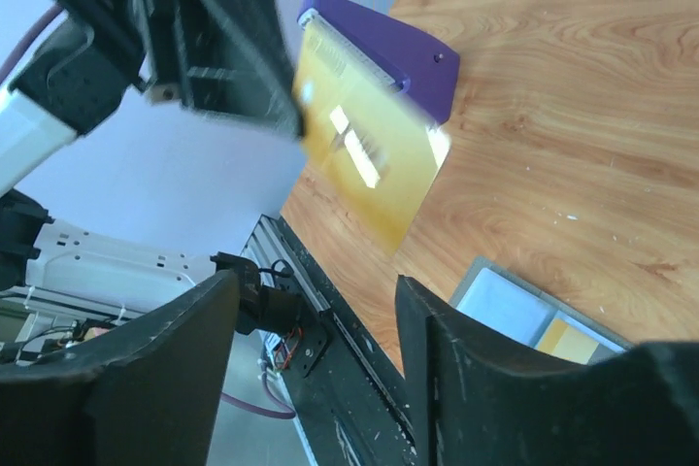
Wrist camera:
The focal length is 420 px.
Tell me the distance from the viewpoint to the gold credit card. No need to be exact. It's 151 millimetres away.
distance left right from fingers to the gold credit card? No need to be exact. Something like 22 millimetres to the right.
